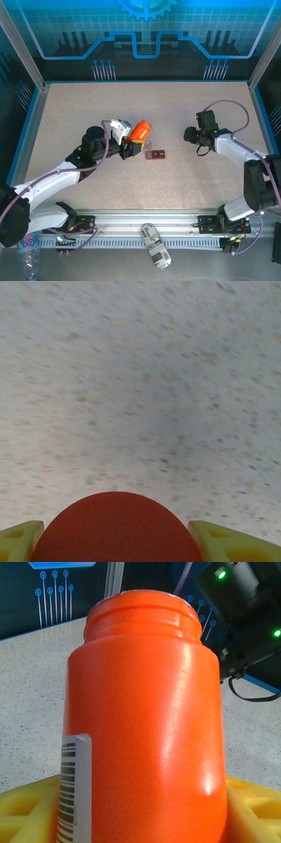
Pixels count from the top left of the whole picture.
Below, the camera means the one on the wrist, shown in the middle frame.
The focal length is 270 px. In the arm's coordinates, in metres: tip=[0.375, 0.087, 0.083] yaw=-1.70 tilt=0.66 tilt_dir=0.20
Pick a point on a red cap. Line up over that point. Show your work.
Red cap: pixel (114, 544)
Where the gripper would land: (118, 536)
Gap right in the image ~ 0.003 m
Gap up in the image ~ 0.001 m
Image right, in the arm's axes = (cos(yaw), sin(yaw)) = (cos(-1.70), sin(-1.70)) = (-0.129, -0.992)
Image up, in the arm's axes = (-sin(yaw), cos(yaw)) = (0.992, -0.129)
Move = gap right * image right + gap up * image up = 0.003 * (-0.129, -0.992) + 0.001 * (0.992, -0.129) = (0.001, -0.003) m
Target = tip + move = (0.375, 0.087) + (0.001, -0.003) = (0.376, 0.084) m
Length of the move = sqrt(0.001**2 + (-0.003)**2) = 0.003 m
Lined up to begin with (within 0.02 m)? 0.003 < 0.02, so yes
